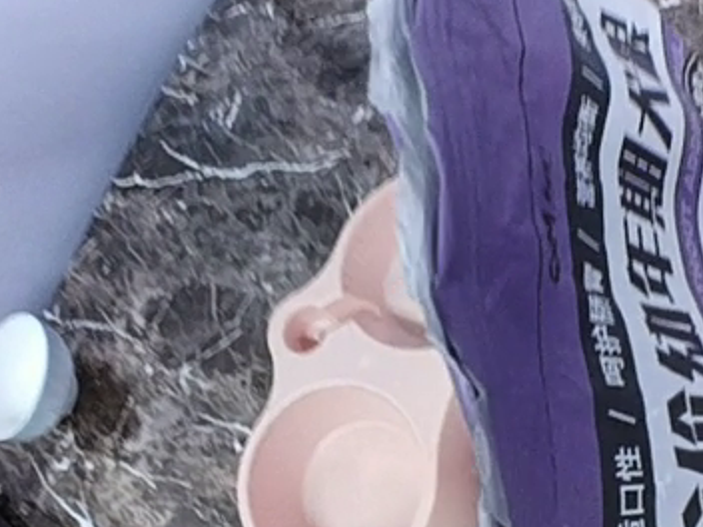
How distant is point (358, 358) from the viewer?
1.391ft

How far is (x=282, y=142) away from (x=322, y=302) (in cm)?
20.9

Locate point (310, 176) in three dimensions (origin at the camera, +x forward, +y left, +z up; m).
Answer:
(0.576, 0.034, 0.073)

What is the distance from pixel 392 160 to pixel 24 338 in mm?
368

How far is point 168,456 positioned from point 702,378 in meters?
0.441

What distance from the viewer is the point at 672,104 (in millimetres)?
223

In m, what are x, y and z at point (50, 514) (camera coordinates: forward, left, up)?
(0.558, 0.275, -0.230)

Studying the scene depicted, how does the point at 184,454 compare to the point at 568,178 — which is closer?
the point at 568,178

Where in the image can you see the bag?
[608,334]

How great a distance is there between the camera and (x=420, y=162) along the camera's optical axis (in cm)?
14.3

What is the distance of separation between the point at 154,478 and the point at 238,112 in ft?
1.154

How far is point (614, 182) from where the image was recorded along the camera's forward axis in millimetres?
198

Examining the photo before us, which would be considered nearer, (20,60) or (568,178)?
(568,178)

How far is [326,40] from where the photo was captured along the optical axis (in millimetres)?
638

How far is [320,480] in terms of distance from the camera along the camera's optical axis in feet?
1.485

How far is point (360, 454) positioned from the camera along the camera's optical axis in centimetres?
44.9

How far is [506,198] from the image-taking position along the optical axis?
0.160m

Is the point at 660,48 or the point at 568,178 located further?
the point at 660,48
